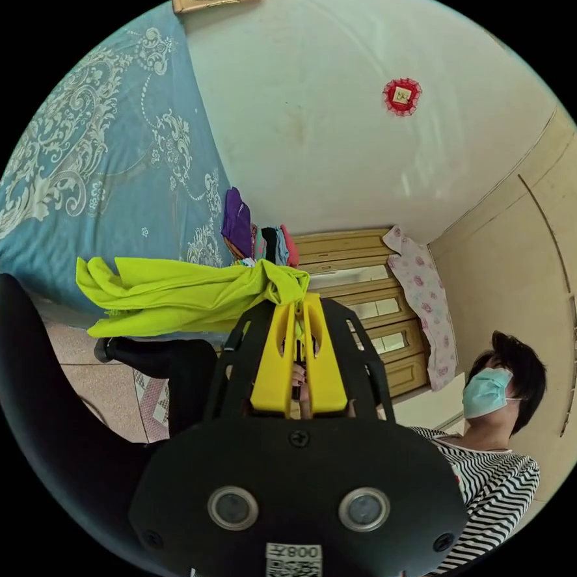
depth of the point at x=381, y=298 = 274.8 centimeters
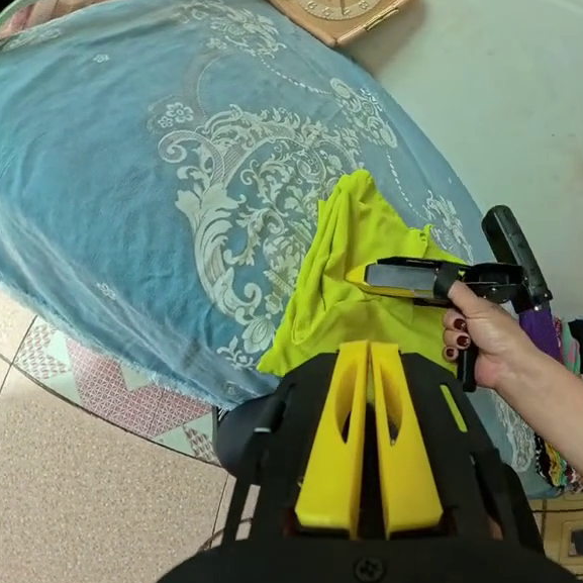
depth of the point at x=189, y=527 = 87.3 centimeters
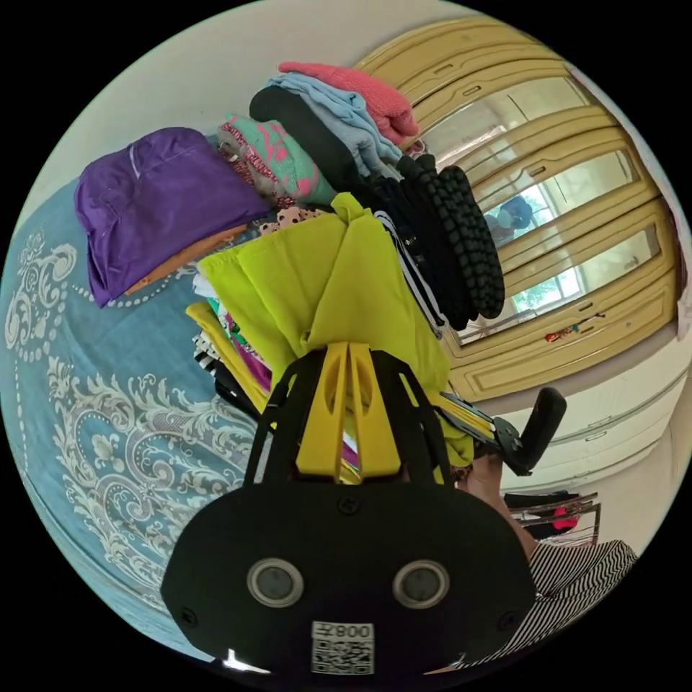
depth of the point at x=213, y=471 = 27.8 centimeters
